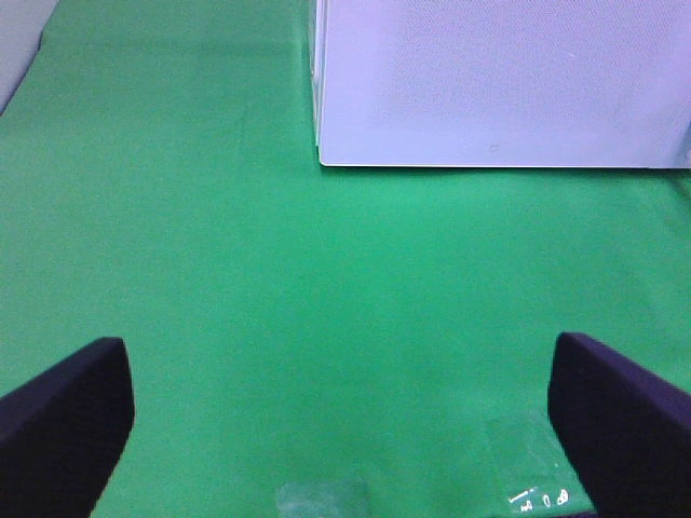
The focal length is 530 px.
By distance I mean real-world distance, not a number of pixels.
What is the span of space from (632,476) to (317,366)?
311 mm

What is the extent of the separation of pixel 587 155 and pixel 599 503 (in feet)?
1.573

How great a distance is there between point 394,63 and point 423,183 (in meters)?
0.133

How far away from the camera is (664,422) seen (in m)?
0.084

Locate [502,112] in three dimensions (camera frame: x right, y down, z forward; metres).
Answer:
(0.142, -0.110, 0.479)

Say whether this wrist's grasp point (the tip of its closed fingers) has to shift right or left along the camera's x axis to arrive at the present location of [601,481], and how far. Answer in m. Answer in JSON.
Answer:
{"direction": "right", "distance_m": 0.049}

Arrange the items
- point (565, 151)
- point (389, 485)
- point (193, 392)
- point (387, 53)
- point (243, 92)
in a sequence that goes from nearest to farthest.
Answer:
point (389, 485) → point (193, 392) → point (387, 53) → point (565, 151) → point (243, 92)

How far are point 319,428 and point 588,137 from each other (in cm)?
36.3

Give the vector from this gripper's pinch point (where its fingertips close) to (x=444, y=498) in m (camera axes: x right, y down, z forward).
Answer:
(0.063, 0.131, 0.212)

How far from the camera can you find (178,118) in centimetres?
58.7

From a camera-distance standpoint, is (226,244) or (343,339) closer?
(343,339)

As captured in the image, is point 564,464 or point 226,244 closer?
point 564,464

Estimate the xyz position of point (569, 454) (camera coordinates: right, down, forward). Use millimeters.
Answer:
(47, 46, 112)

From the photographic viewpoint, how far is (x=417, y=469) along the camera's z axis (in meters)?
0.344

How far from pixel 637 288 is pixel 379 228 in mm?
220

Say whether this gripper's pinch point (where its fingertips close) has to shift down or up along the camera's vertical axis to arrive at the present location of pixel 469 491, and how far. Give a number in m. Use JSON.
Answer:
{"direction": "down", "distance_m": 0.128}

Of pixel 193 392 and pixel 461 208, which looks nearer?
pixel 193 392

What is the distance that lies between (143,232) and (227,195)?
0.083 metres

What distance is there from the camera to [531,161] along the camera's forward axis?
52.4 cm

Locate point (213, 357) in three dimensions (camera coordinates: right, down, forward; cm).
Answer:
(-9.6, 9.0, 39.5)

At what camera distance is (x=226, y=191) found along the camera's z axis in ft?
1.679

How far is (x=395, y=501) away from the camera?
331mm

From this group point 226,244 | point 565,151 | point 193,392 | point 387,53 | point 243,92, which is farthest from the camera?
point 243,92

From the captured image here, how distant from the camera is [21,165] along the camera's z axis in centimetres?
53.1

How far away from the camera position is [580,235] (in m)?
0.483

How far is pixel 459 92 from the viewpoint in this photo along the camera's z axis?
18.12 inches

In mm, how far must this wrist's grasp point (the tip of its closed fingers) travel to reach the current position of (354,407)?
266
